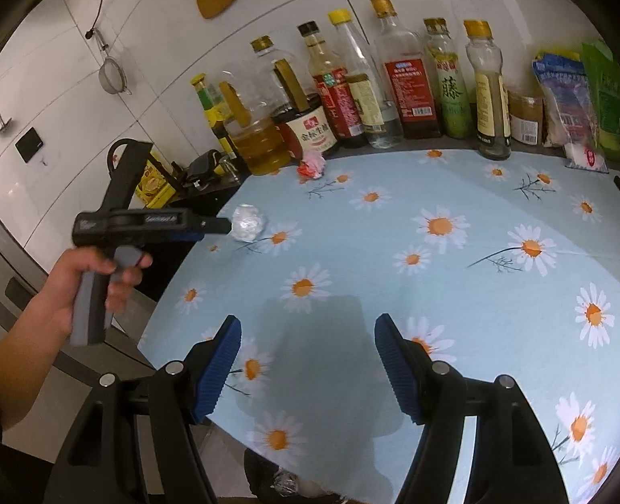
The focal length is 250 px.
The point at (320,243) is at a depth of 29.3 cm.
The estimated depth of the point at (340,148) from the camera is 44.1 cm.
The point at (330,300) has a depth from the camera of 23.5 cm.
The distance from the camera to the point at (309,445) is 14.9 cm.
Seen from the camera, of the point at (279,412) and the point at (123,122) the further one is the point at (123,122).
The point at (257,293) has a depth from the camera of 28.1 cm.
